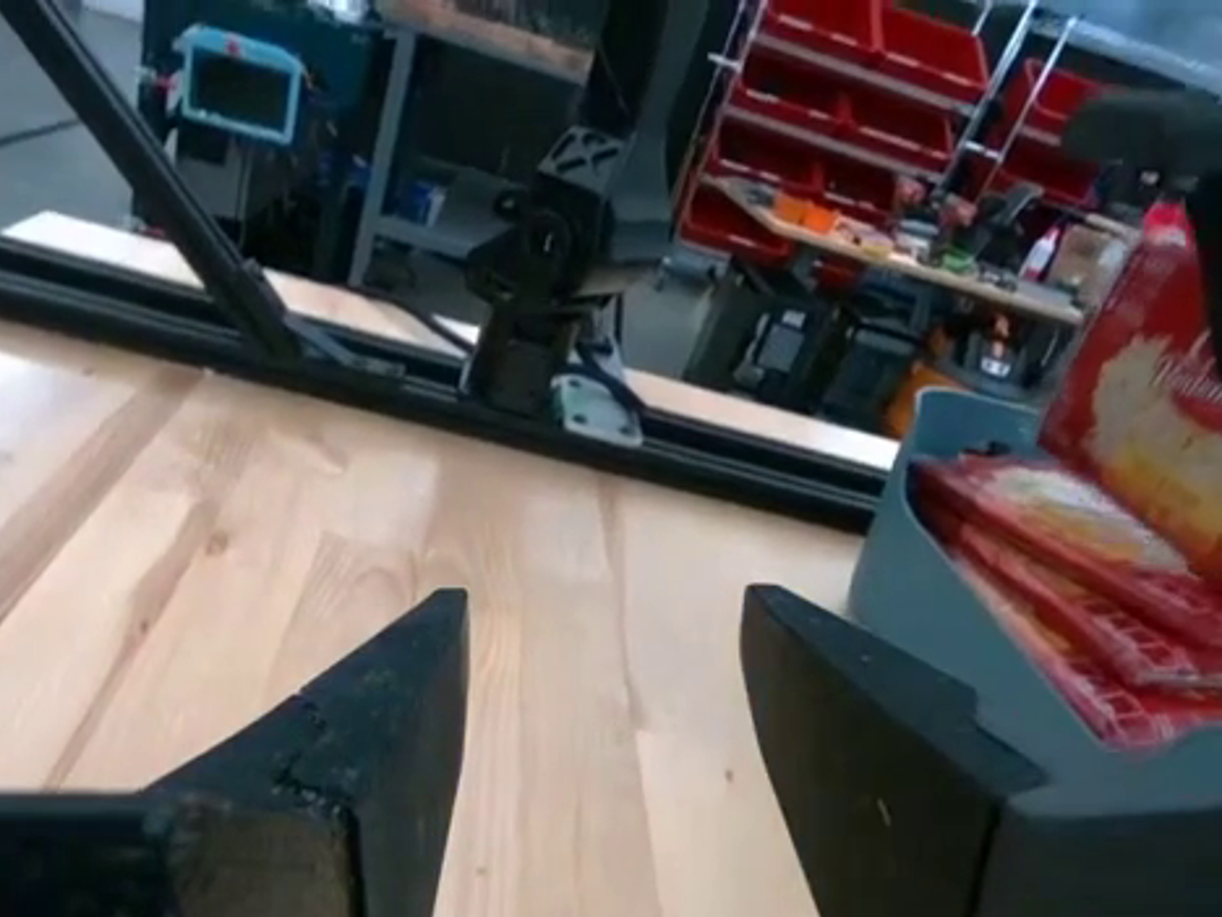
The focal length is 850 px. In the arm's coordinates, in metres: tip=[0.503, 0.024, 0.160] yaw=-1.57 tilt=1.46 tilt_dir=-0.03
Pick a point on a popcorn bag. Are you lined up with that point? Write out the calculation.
Popcorn bag: pixel (1215, 455)
Spot straight below the gripper: below the picture
Error right in the picture ≈ 0.266 m
Error up in the picture ≈ 0.203 m
Picture right, in the arm's axes = (cos(yaw), sin(yaw)) = (cos(-1.57), sin(-1.57)) = (0.001, -1.000)
Picture up, in the arm's axes = (-sin(yaw), cos(yaw)) = (1.000, 0.001)
Move = error right × picture right + error up × picture up = 0.266 × (0.001, -1.000) + 0.203 × (1.000, 0.001) = (0.203, -0.266) m
Goal = tip + move = (0.503, 0.024) + (0.203, -0.266) = (0.706, -0.242) m
Distance to move = √(0.203² + (-0.266)²) = 0.335 m
Lined up (within 0.02 m)? 0.335 ≥ 0.02, so no
